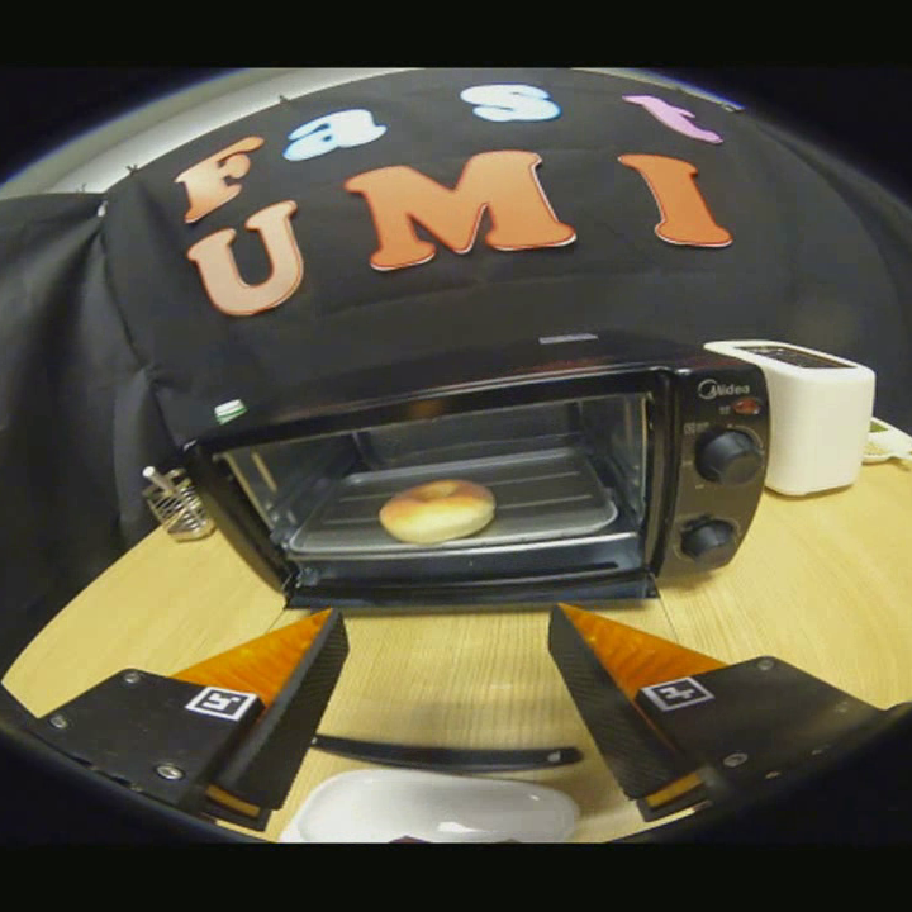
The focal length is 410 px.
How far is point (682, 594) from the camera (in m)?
0.25
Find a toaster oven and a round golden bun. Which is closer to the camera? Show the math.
Toaster oven: at (495, 475), depth ~ 36.0 cm
Round golden bun: at (437, 511), depth ~ 26.5 cm
Depths: 26.5 < 36.0
Closer: round golden bun
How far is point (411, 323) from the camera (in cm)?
68.0
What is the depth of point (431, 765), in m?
0.17
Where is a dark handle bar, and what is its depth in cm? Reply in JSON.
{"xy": [446, 756], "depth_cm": 18.1}
